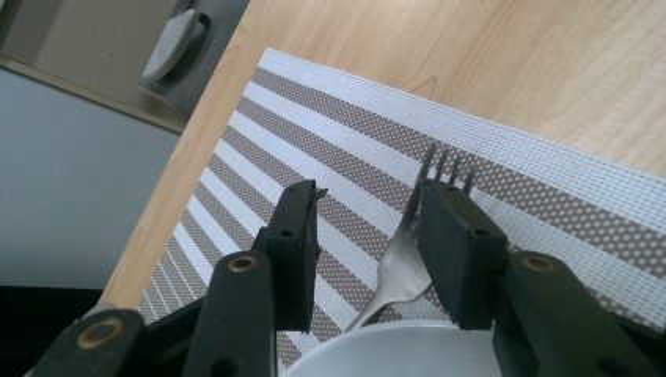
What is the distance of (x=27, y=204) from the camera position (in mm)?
1072

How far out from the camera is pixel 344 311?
148 mm

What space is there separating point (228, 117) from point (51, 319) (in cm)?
118.3

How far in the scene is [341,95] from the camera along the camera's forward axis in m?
0.180

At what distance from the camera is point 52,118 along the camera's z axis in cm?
102.0

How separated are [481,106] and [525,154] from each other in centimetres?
2.7

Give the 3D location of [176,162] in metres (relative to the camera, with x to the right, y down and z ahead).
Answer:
(-0.126, -0.021, 0.272)

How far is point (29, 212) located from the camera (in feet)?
3.557

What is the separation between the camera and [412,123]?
0.150 meters

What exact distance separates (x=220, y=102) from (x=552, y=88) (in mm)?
212

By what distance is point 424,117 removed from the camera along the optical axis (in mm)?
148

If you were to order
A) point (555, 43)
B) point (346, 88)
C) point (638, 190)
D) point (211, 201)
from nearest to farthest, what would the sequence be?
point (638, 190)
point (555, 43)
point (346, 88)
point (211, 201)

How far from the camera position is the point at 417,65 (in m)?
0.157

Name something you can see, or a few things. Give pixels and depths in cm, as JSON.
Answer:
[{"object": "small white plate", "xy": [393, 354], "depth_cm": 11.6}, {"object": "metal fork", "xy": [398, 263], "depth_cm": 13.5}, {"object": "striped placemat", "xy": [330, 148], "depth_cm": 17.6}]

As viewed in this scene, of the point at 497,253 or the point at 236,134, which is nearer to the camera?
the point at 497,253

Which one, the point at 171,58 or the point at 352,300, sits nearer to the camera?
the point at 352,300

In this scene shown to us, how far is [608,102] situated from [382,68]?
0.307ft

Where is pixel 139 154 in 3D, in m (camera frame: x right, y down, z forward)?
(-0.712, -0.122, 1.236)
